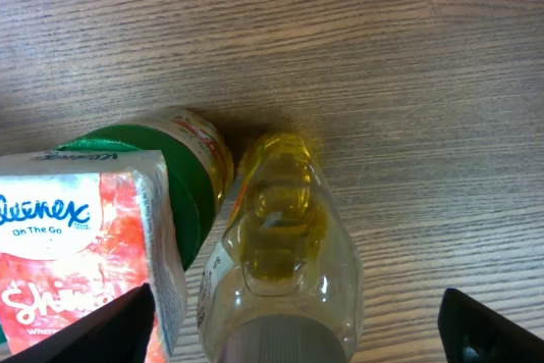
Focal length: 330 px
If the green-lidded jar at pixel column 169, row 131 tows the yellow bottle at pixel column 264, row 281 behind it, which way is the pair heading in the image, right or left? Answer: left
If the green-lidded jar at pixel column 169, row 131 and the yellow bottle at pixel column 264, row 281 were packed in a box in reverse order from how the photo shows them, which side would the green-lidded jar at pixel column 169, row 131 be on, left or right? Answer: right
Scanning the photo from top to bottom, do you reach the yellow bottle at pixel column 264, row 281 after the green-lidded jar at pixel column 169, row 131? Answer: yes
